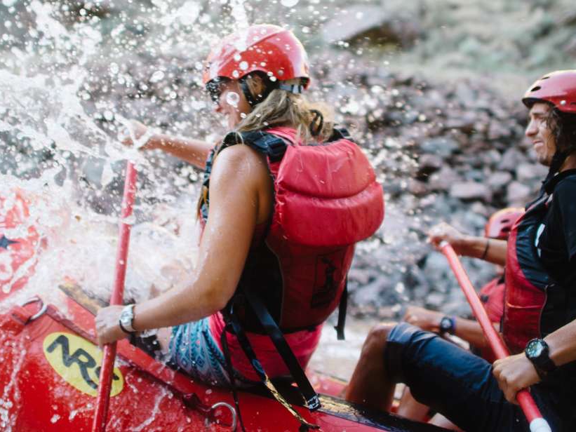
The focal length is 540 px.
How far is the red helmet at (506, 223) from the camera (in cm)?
385.5
